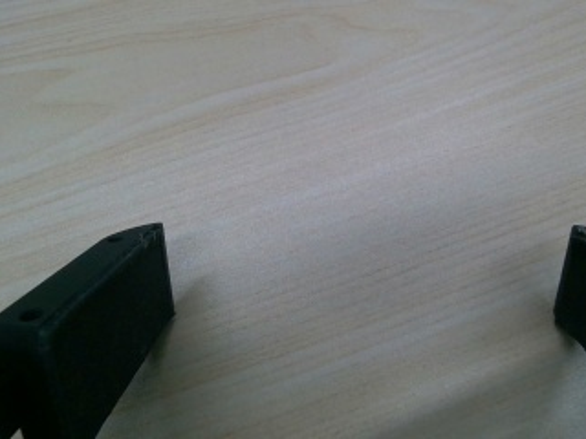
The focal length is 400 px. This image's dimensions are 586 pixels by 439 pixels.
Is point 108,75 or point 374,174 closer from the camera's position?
point 374,174

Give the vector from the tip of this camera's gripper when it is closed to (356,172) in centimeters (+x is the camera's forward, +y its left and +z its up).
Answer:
(0.3, 0.1, 2.1)

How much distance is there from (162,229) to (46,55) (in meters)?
0.10

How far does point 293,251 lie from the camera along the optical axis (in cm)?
10.6

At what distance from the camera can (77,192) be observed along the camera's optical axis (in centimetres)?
12.0

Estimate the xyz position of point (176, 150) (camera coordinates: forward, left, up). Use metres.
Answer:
(0.124, 0.035, 0.021)

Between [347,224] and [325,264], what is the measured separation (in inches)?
0.51

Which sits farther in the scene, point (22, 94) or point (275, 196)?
point (22, 94)

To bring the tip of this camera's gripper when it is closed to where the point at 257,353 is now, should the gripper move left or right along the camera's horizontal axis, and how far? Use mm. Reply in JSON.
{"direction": "left", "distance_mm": 28}

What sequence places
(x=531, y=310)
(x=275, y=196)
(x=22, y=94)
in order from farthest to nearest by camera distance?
(x=22, y=94)
(x=275, y=196)
(x=531, y=310)

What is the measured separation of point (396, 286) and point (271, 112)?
0.219ft

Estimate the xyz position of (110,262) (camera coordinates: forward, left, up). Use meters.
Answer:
(0.072, 0.031, -0.007)

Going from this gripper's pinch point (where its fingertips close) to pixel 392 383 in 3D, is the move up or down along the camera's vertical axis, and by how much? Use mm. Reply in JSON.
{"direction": "down", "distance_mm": 30}

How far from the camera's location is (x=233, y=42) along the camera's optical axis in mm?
143

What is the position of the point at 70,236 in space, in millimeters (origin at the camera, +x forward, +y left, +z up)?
(114, 61, -5)

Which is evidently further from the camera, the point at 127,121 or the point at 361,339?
the point at 127,121

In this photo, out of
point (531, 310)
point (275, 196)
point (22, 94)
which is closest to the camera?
point (531, 310)

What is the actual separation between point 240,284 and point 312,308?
19mm

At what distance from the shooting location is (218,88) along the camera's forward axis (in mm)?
133

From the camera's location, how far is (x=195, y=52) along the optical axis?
0.466 ft

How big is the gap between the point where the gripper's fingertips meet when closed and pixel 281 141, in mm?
40

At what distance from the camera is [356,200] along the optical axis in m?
0.11

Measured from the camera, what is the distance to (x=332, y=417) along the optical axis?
8.8 centimetres

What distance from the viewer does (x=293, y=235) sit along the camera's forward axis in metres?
0.11

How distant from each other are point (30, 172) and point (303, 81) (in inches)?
3.45

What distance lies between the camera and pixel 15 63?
0.15 m

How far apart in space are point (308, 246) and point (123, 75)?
89 millimetres
